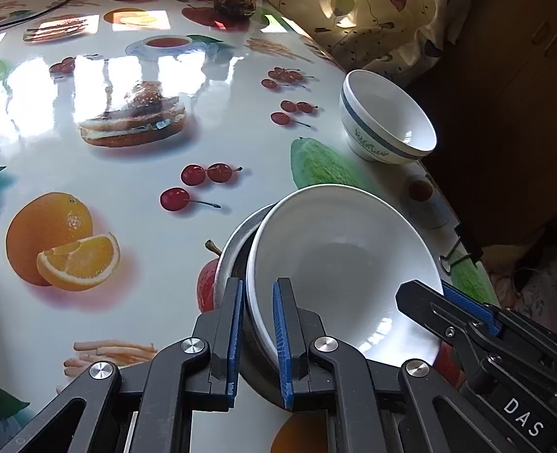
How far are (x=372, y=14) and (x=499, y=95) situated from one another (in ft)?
1.72

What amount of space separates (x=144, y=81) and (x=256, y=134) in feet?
0.40

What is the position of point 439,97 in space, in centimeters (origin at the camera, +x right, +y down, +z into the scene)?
(55.1, -42.0, 82.8)

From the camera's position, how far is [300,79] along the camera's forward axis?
0.33 m

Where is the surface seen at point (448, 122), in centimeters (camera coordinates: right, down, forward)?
(57.5, -33.3, 83.3)

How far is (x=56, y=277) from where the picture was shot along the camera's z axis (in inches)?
5.48

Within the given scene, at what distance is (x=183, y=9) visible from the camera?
33.9 cm

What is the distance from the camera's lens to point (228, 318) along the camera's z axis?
0.09 meters

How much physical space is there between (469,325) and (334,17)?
0.59m

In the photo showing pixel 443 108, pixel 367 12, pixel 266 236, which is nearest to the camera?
pixel 266 236

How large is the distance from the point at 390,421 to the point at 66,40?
0.42 meters

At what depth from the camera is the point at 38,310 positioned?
126 mm

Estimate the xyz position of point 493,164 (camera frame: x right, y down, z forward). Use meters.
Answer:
(0.697, -0.185, 0.759)

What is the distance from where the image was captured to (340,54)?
53.6 cm

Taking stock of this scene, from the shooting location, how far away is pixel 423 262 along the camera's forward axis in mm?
160

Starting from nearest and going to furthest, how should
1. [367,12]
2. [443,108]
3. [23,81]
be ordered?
[23,81] < [367,12] < [443,108]

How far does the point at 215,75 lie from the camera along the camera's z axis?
0.907ft

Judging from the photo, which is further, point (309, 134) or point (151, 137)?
point (309, 134)

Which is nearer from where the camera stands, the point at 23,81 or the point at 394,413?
the point at 394,413

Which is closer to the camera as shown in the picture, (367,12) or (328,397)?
(328,397)

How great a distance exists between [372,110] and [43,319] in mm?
339

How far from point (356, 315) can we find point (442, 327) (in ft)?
0.18

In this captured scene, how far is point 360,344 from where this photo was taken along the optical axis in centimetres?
15.8
